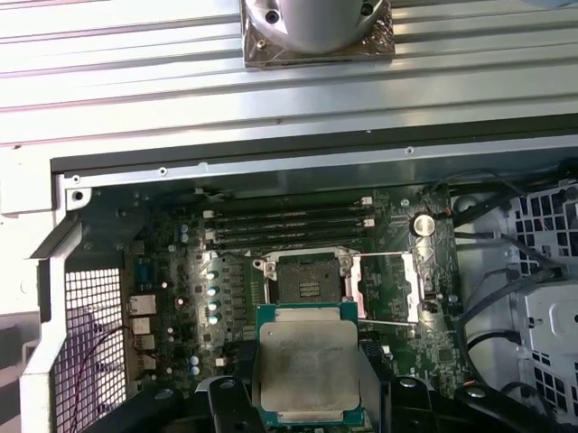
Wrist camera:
shallower of pixel (401, 415) and the cpu cover near (387, 287) ... pixel (401, 415)
d(pixel (549, 175), the cpu cover near (387, 287)) (centimetres) ... 17.2
3D distance between pixel (340, 396) and pixel (401, 415) (centimetres) ... 6.6
Distance (pixel (535, 371), pixel (564, 314)) (centimetres) ... 11.3
pixel (570, 209) vs pixel (535, 371) nearer camera ... pixel (570, 209)
